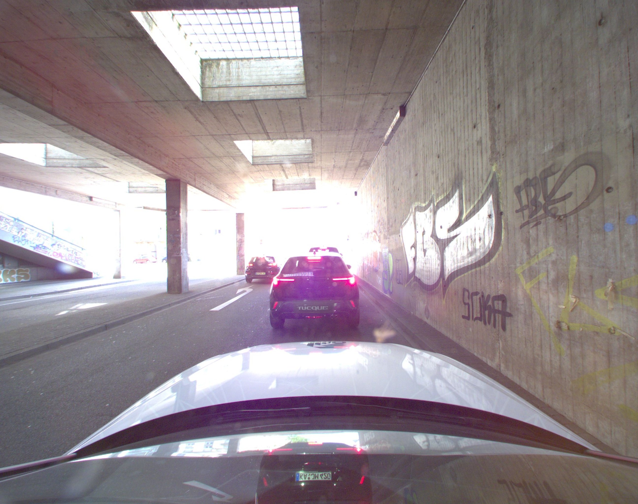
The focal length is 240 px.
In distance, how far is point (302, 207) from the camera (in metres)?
17.7

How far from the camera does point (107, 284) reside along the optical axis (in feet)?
44.2

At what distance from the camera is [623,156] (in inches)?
63.8

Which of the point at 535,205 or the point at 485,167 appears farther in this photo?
the point at 485,167

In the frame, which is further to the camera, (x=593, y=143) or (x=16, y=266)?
(x=16, y=266)

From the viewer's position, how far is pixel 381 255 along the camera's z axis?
8224 mm

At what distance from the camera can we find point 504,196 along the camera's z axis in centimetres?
268

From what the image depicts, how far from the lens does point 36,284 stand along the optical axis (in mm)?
12642

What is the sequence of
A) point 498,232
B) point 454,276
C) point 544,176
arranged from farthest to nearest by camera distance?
point 454,276
point 498,232
point 544,176

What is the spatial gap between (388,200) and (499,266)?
4806mm

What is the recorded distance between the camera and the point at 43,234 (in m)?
12.9

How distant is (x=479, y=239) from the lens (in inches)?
122

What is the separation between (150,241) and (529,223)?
189 feet

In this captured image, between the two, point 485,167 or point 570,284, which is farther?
point 485,167

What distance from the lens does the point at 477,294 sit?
10.4ft

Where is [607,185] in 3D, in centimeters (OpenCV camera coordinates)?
(204, -46, 172)

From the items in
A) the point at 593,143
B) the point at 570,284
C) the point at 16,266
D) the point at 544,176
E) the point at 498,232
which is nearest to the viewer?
the point at 593,143

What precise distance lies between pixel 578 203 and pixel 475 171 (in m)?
1.40

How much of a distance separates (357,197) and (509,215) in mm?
11346

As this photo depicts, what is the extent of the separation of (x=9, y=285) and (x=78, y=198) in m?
5.26

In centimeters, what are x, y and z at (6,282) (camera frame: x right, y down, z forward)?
(-1686, 168, 1271)

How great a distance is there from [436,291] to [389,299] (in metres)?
2.84

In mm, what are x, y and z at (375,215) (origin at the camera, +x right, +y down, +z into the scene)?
(1971, -1300, 9096)
